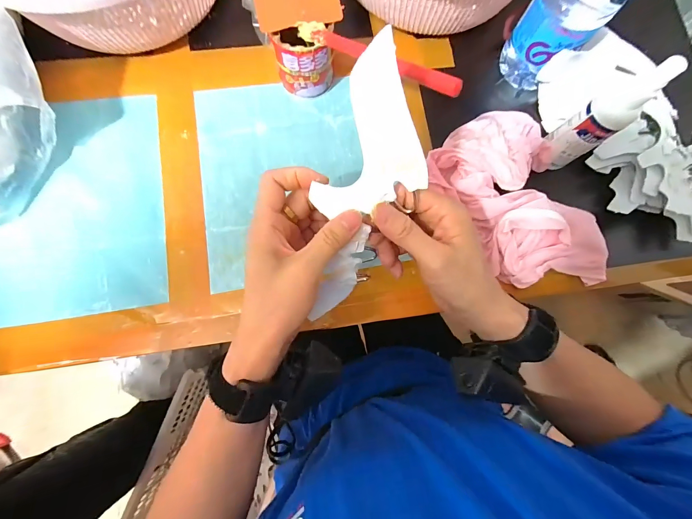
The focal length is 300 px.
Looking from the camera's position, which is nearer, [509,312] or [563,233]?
[509,312]

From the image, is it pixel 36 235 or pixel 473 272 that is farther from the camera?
pixel 36 235

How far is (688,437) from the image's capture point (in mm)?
237

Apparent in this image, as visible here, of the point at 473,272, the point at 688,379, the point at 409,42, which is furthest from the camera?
the point at 688,379

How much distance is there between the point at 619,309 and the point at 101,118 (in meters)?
1.452

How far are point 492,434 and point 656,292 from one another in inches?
32.10

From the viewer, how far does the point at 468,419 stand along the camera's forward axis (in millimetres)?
245

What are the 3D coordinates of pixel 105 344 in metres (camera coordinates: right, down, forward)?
(-0.242, 0.085, 0.305)

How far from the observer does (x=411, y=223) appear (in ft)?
0.725

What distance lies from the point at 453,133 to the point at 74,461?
88.1cm

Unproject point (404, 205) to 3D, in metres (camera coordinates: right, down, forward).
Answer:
(0.046, -0.042, 0.235)

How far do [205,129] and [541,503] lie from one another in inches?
17.14

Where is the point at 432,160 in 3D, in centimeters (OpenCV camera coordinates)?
(9.0, -10.3, 31.6)

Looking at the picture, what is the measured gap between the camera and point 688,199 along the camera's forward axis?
12.33 inches

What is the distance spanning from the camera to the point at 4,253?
31.5 cm

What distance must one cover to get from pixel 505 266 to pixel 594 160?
0.167 meters

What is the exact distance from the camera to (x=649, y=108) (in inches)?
13.95

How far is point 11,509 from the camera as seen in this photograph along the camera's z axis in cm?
48.2

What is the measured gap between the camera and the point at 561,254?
1.047ft

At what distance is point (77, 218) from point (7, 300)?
105 millimetres

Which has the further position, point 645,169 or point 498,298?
point 645,169

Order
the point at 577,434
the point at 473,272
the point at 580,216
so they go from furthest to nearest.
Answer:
the point at 580,216, the point at 577,434, the point at 473,272

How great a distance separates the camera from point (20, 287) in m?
0.311
